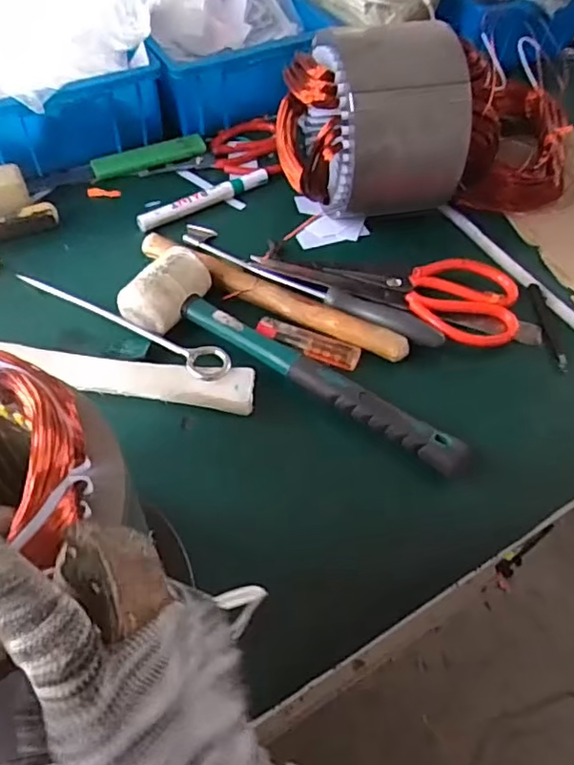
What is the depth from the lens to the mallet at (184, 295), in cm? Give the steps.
Opposite edges: (127, 285), (470, 452)
Real size parallel to the image plane ≈ 29.1 cm
Apparent size = √((470 - 127)² + (452 - 285)²) = 381 px
Focal length ≈ 600 px
Depth = focal length × real size / apparent size = 600 × 29.1 / 381 = 45.8 cm
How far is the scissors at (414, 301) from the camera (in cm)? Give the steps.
Opposite edges: (271, 261), (494, 348)
Real size parallel to the image plane ≈ 20.8 cm
Apparent size = √((494 - 271)² + (348 - 261)²) = 239 px
Depth = focal length × real size / apparent size = 600 × 20.8 / 239 = 52.2 cm
